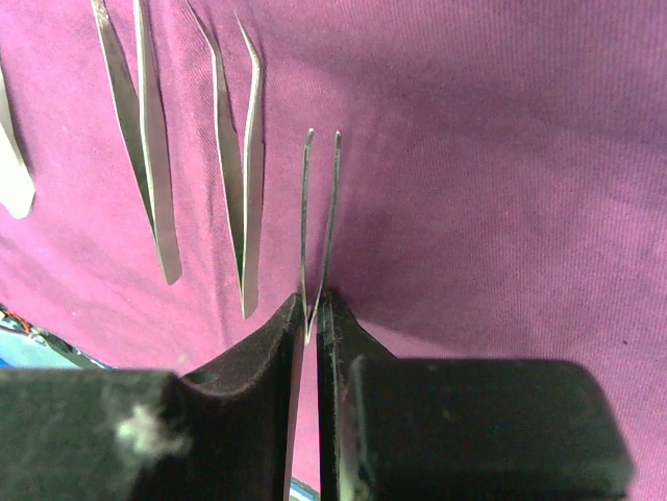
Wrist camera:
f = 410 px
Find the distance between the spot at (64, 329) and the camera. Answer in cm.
34.7 cm
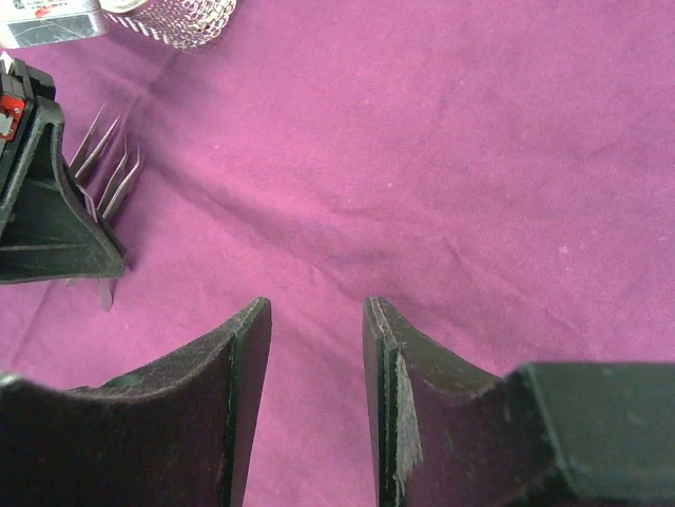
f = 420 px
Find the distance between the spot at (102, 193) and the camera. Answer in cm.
29.9 cm
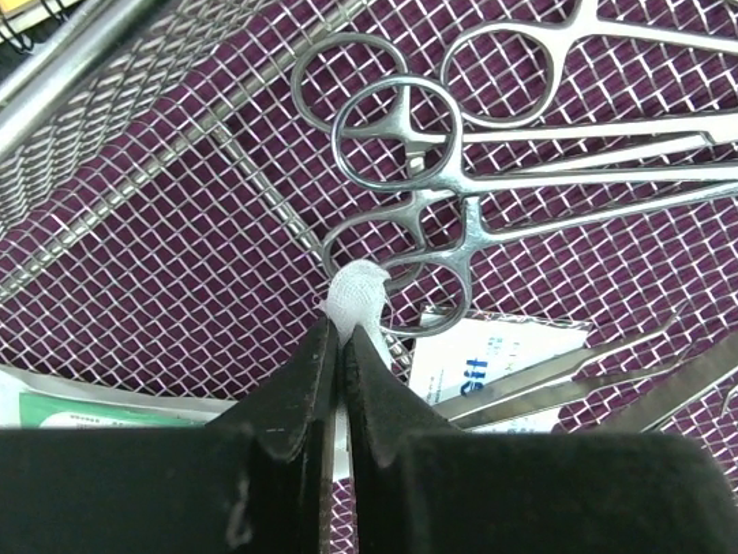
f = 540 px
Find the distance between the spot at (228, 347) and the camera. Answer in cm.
16.3 cm
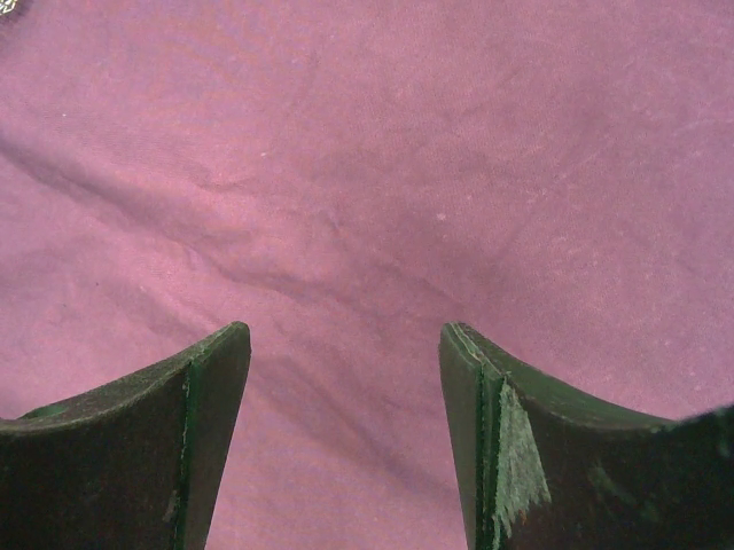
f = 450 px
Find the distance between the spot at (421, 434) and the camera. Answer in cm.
23.4 cm
